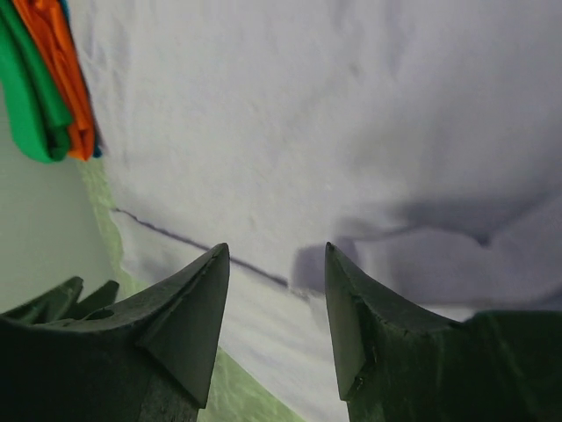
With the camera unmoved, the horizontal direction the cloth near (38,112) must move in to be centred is right.
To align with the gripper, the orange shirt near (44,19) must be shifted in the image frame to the right.
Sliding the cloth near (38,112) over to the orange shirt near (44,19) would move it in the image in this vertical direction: up.
